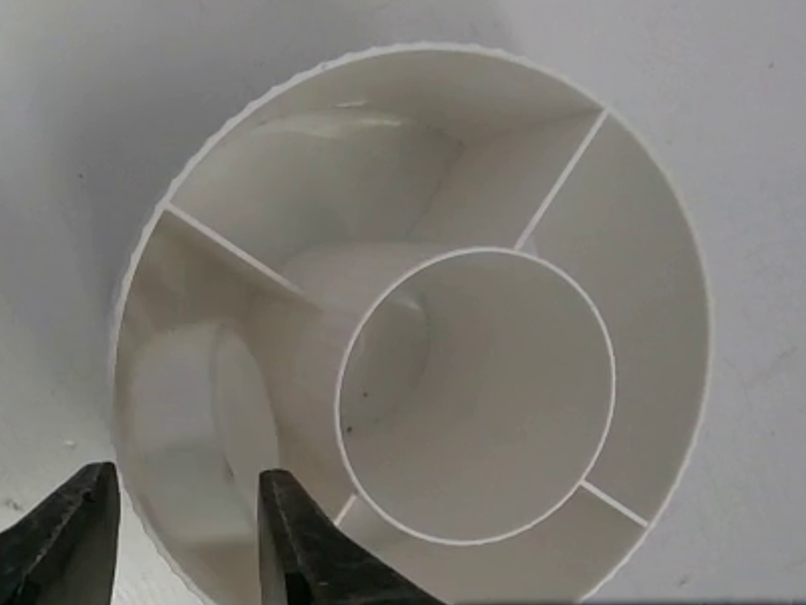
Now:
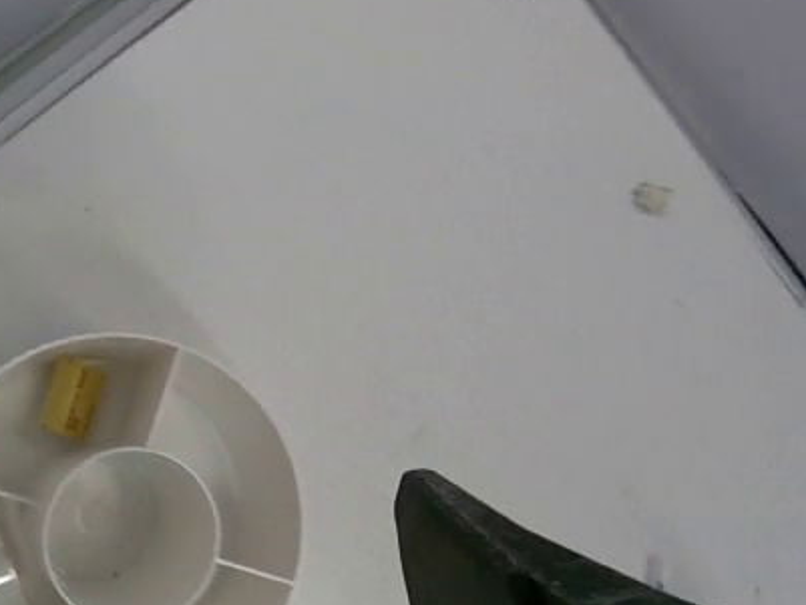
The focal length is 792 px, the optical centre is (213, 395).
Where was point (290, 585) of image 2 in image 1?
[643, 527]
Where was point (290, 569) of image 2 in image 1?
[651, 503]
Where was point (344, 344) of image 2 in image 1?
[732, 203]
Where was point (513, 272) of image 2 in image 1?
out of view
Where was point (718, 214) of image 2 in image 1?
out of view
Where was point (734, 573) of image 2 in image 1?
out of view
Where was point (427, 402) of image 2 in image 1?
out of view
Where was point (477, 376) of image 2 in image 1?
out of view
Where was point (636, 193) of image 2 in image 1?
out of view
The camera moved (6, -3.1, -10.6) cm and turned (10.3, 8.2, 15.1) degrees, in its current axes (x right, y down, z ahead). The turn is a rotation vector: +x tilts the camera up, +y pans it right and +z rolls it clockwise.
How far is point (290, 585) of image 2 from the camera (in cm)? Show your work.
Match in image 1: (643, 527)
Lens distortion: small
Corrected for the turn = (643, 527) rotated by (-10.3, -8.2, -15.1) degrees = (555, 563)
Shift in x = 555 - 290 = 265 px
Pixels from centre = 555 - 213 = 342 px
Depth = (focal length × move right - pixels from centre × move ahead) / shift = (792 × 6 - 342 × (-10.6)) / 265 = (4752 - (-3625.2)) / 265 = 8377.2 / 265 = 31.6 cm
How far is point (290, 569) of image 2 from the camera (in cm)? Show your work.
Match in image 1: (651, 503)
Lens distortion: small
Corrected for the turn = (651, 503) rotated by (-10.3, -8.2, -15.1) degrees = (554, 538)
Shift in x = 554 - 290 = 264 px
Pixels from centre = 554 - 213 = 341 px
Depth = (focal length × move right - pixels from centre × move ahead) / shift = (792 × 6 - 341 × (-10.6)) / 264 = (4752 - (-3614.6)) / 264 = 8366.6 / 264 = 31.7 cm
